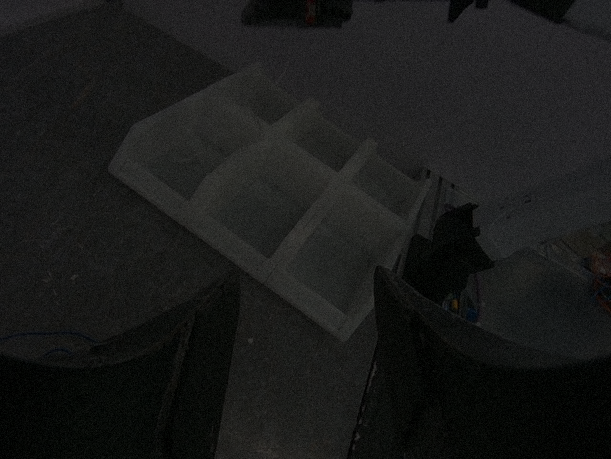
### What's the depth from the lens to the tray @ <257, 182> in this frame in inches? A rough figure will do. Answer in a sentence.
In this image, the depth of the tray @ <257, 182> is roughly 23 inches.

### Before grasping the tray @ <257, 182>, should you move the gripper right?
No

